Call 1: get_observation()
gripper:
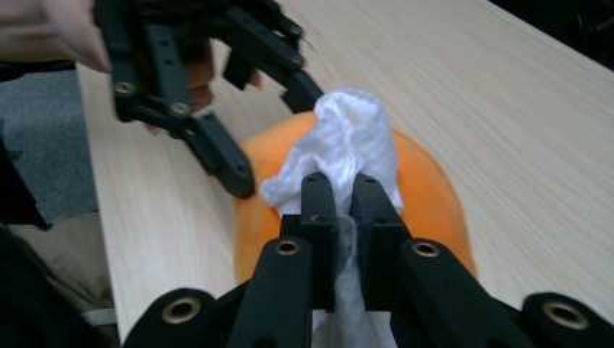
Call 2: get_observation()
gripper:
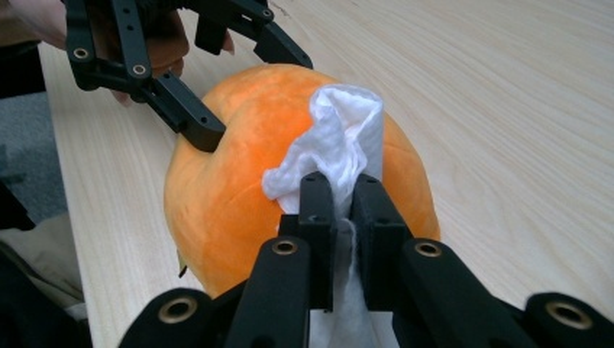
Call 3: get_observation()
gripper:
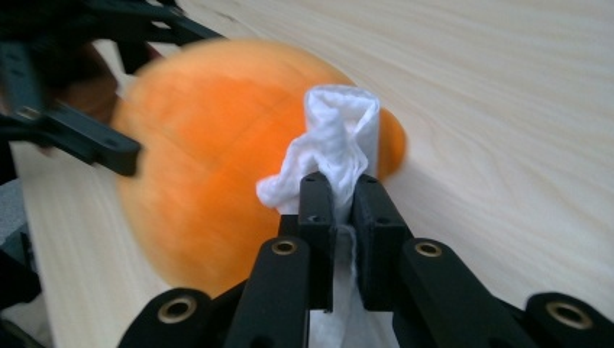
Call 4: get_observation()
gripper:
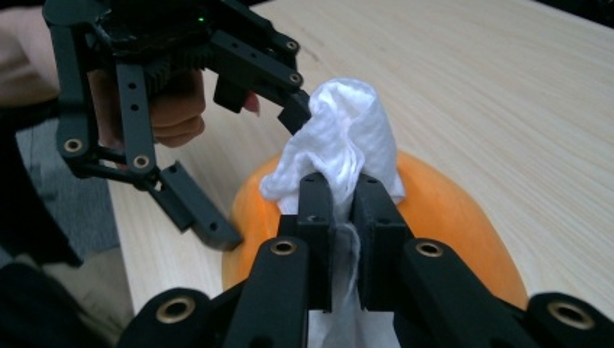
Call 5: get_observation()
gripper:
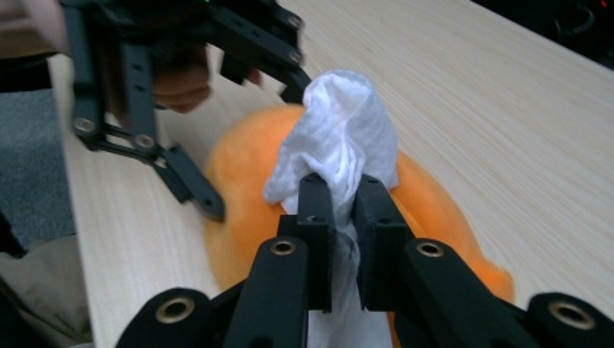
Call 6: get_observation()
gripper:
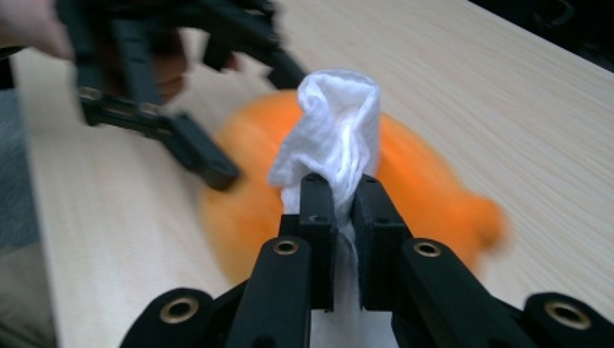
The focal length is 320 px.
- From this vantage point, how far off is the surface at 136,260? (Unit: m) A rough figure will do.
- 0.20 meters
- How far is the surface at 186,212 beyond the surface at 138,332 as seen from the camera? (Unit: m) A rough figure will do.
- 0.18 meters
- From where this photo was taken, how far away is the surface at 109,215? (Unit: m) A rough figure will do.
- 0.22 meters
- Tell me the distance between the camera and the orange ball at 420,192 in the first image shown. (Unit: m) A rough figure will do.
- 0.13 meters
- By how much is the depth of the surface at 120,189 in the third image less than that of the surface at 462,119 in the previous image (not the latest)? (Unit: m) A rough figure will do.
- 0.18 meters
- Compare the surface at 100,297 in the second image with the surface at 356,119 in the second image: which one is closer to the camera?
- the surface at 356,119 in the second image
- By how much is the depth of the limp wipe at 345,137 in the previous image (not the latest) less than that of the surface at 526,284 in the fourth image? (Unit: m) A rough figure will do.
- 0.10 meters
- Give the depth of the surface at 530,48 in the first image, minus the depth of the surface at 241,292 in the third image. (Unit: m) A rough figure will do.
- 0.36 meters
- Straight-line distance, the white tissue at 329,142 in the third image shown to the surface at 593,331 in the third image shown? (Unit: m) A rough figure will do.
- 0.07 meters
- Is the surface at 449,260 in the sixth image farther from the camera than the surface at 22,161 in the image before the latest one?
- no
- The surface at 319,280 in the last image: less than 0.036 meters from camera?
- no
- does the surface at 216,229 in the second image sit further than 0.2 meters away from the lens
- no
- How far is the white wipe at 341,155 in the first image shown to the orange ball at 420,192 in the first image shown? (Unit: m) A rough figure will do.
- 0.04 meters
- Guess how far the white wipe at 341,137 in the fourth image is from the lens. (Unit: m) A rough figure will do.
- 0.11 meters
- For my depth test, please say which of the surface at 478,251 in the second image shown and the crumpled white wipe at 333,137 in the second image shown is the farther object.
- the surface at 478,251 in the second image shown
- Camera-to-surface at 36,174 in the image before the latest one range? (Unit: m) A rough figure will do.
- 1.05 meters
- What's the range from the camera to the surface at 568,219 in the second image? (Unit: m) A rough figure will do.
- 0.20 meters
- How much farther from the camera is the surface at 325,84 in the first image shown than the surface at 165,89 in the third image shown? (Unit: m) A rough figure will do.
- 0.22 meters
